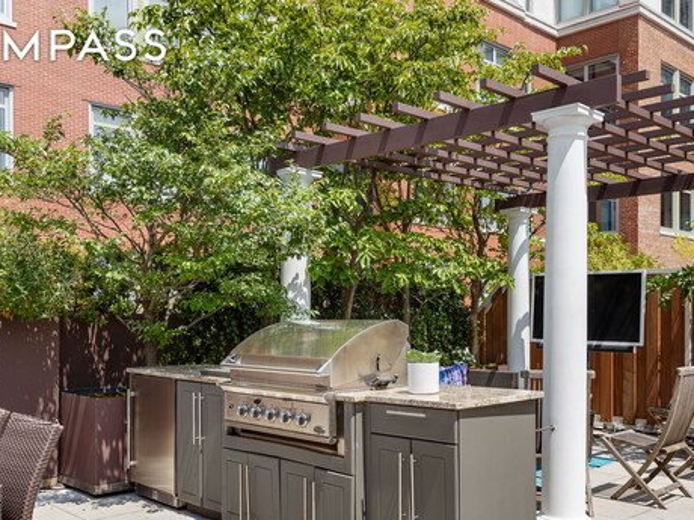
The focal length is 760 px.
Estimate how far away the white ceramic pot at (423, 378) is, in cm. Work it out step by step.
Edge pixels: (406, 378), (439, 378)
Real span ≈ 18.2 cm
Span in pixels = 439 - 406 = 33 px
Depth = focal length · real span / span in pixels = 760 · 18.2 / 33 = 419.2 cm
